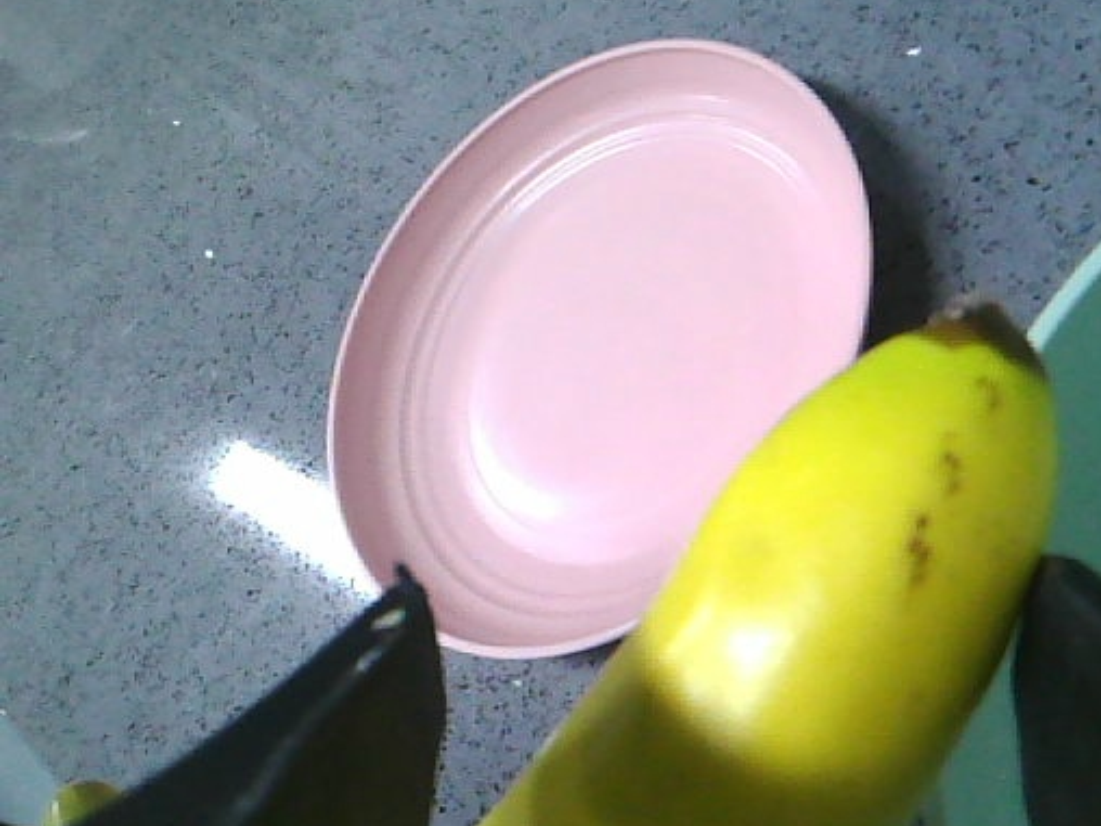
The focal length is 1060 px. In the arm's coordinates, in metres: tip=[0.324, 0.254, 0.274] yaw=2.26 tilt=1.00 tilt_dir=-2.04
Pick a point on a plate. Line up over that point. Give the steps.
Plate: at (631, 324)
Where the gripper would land: (708, 651)
Offset right in the image ≈ -0.108 m
Offset up in the image ≈ 0.152 m
Image right, in the arm's axes = (cos(yaw), sin(yaw)) = (cos(2.26), sin(2.26)) = (-0.636, 0.772)
Image up, in the arm's axes = (-sin(yaw), cos(yaw)) = (-0.772, -0.636)
Move = offset right · image right + offset up · image up = -0.108 · (-0.636, 0.772) + 0.152 · (-0.772, -0.636) = (-0.049, -0.180) m
Goal = tip + move = (0.324, 0.254) + (-0.049, -0.180) = (0.275, 0.074) m
Length of the move = √((-0.049)² + (-0.180)²) = 0.187 m
Already lined up (within 0.02 m)? 0.187 ≥ 0.02, so no
